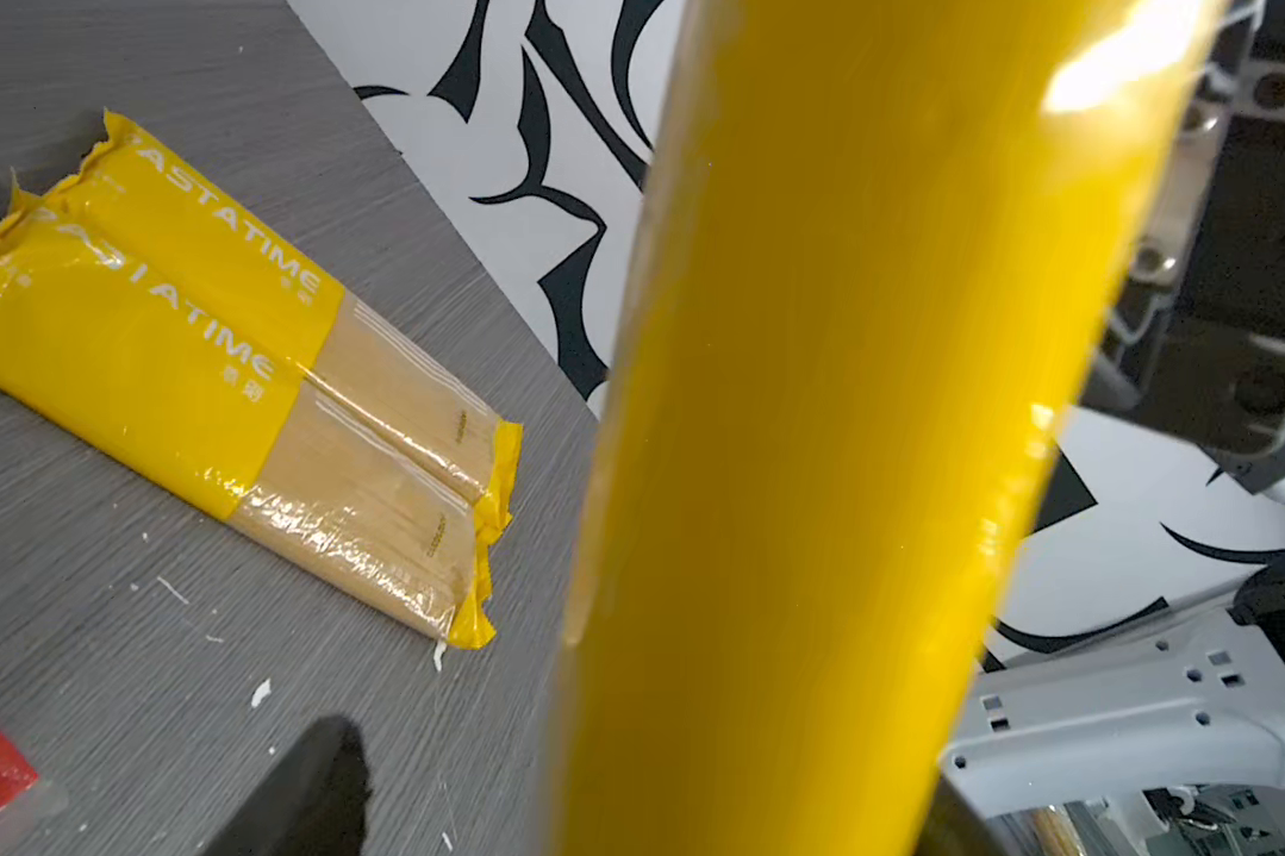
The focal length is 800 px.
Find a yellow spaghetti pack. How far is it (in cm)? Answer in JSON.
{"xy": [70, 316], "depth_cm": 34.3}
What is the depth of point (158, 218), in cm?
40.9
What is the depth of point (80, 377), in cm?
34.1
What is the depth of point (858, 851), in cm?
6.2
